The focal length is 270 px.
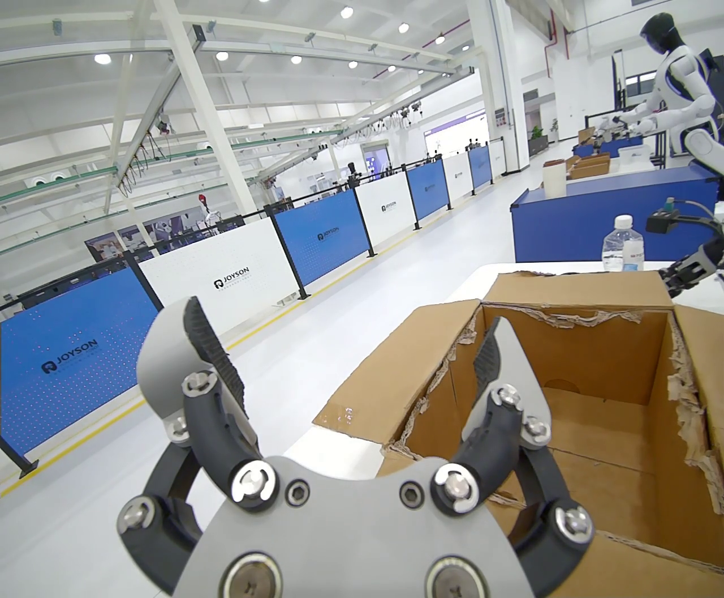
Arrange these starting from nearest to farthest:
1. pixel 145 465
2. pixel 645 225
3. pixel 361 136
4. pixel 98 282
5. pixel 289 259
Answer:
pixel 645 225 < pixel 145 465 < pixel 98 282 < pixel 289 259 < pixel 361 136

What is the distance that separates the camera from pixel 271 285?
309.0 centimetres

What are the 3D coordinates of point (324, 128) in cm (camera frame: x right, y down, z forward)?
(-79.9, -514.2, 771.3)

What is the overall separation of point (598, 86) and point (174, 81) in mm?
13962

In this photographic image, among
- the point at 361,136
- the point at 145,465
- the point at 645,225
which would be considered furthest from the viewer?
the point at 361,136

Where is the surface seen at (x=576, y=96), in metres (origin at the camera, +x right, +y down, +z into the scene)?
(8.775, -8.199, 9.751)

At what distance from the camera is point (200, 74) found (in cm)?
251.0

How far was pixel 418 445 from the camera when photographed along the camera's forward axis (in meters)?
0.297

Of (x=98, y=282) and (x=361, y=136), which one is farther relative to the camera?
(x=361, y=136)

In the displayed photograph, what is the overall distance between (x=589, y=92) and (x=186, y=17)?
1367.7 cm

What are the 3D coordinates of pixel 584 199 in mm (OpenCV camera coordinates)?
(858, -393, 956)

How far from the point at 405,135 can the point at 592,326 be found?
31.373 ft

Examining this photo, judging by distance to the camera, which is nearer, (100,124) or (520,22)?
(100,124)

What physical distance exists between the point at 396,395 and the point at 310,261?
124.06 inches

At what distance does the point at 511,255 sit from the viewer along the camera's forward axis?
268.4 centimetres

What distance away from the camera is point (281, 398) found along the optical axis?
5.745 feet

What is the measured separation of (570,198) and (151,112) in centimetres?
564.3

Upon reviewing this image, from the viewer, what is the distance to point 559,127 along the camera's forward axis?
10.575m

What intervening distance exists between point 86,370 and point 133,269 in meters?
0.898

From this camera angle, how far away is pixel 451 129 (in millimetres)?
8454

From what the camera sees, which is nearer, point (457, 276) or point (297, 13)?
point (457, 276)

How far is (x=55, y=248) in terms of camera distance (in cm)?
630.3

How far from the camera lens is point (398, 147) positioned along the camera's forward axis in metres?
8.402
